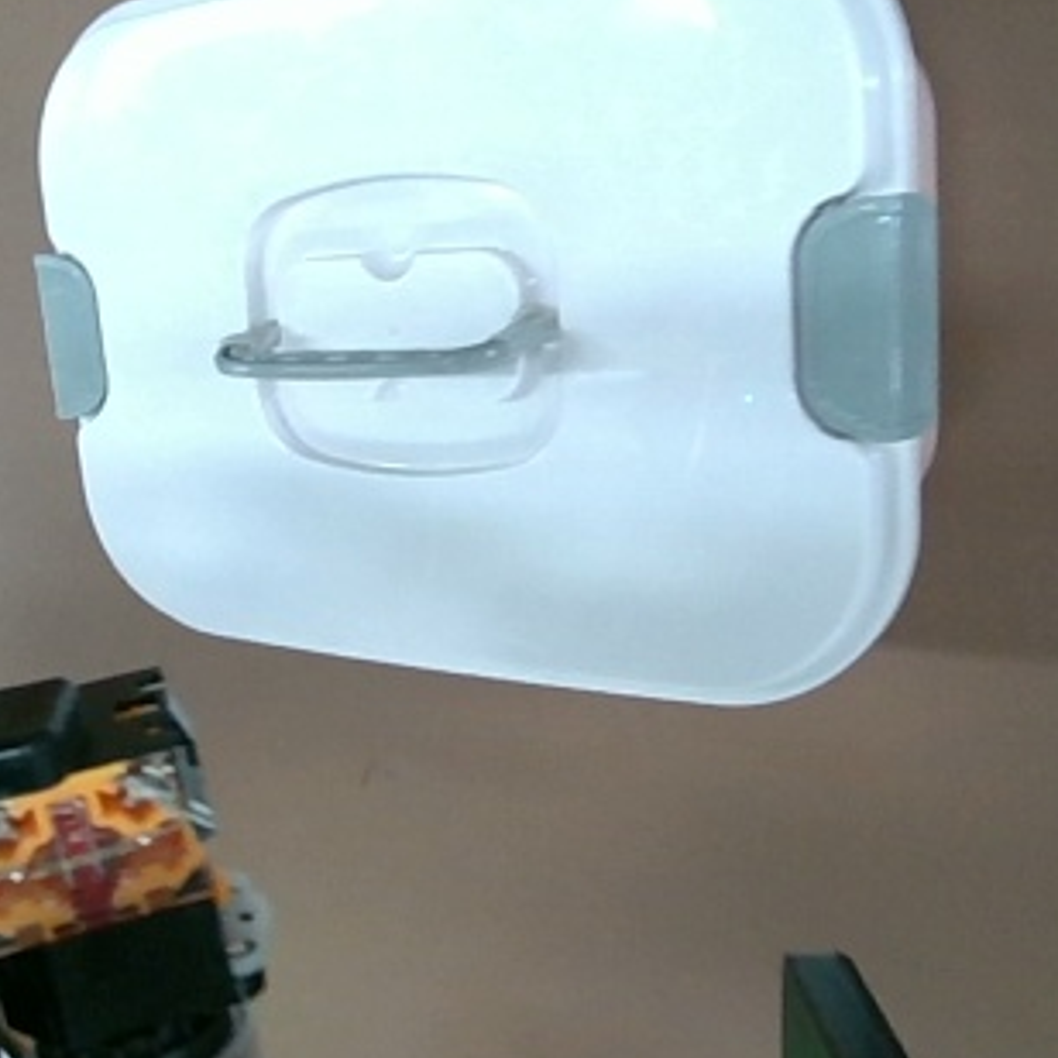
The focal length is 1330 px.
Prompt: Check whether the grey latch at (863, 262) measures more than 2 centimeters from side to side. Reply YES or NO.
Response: YES

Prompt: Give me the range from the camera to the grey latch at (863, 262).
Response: 34.8 centimeters

